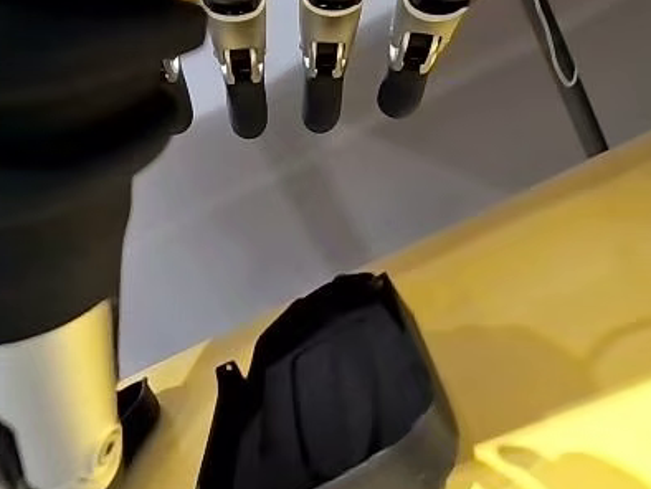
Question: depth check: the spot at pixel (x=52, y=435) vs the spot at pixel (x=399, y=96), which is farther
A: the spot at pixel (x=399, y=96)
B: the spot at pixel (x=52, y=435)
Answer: A

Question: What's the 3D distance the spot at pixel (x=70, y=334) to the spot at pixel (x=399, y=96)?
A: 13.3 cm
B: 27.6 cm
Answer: A

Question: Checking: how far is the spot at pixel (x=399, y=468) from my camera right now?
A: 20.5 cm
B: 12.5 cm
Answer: A

